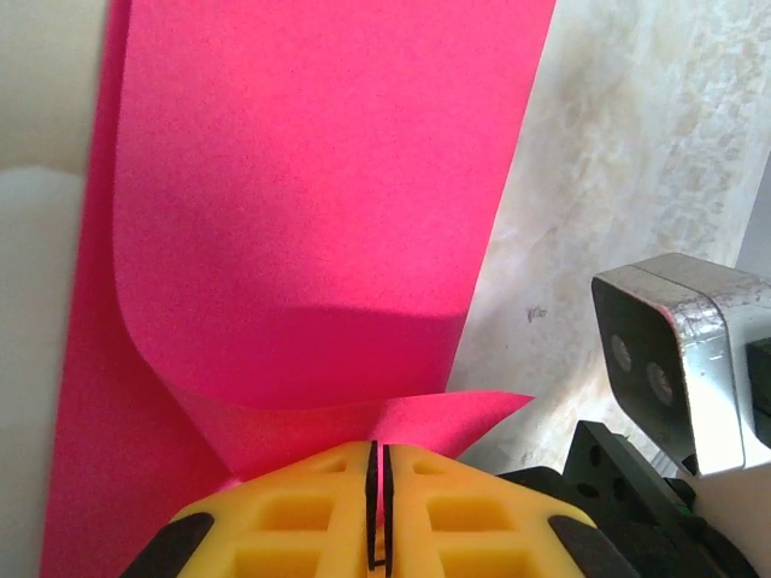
Question: For alignment with the paper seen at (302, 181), how should the TCP move across and up or down in its own frame?
[A] left 1.4 cm, then up 5.2 cm
[B] left 1.4 cm, then down 5.2 cm
Answer: A

Question: Does the TCP fall short of the paper after 4 cm along its heading?
[A] No
[B] Yes
Answer: A

